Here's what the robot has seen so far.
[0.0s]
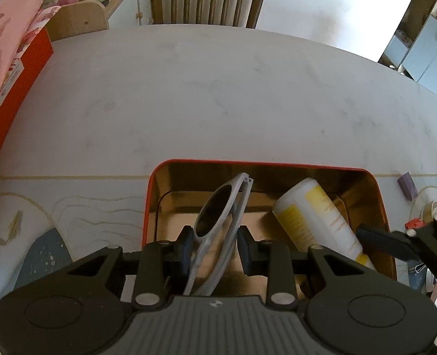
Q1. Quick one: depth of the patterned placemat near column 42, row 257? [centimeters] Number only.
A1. 16.0

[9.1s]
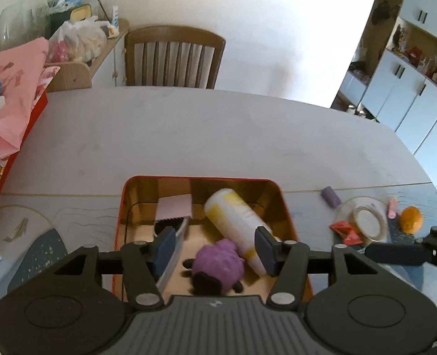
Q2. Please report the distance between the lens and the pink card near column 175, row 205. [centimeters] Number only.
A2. 26.7

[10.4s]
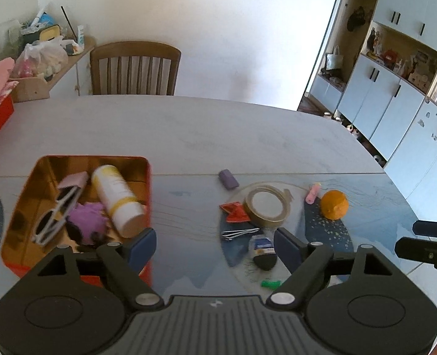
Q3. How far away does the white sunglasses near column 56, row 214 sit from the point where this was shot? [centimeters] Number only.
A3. 25.6

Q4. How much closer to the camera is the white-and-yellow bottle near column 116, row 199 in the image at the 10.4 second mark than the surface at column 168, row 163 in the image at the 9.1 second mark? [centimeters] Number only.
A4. 8.0

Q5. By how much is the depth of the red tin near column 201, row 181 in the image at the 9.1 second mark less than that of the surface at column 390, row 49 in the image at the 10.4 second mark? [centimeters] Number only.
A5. 149.3

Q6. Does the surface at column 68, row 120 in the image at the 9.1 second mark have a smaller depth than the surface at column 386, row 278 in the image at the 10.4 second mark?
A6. no

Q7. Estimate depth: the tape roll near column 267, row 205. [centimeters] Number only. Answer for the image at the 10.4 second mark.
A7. 35.9

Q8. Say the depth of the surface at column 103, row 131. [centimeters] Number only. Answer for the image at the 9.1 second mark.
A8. 37.1

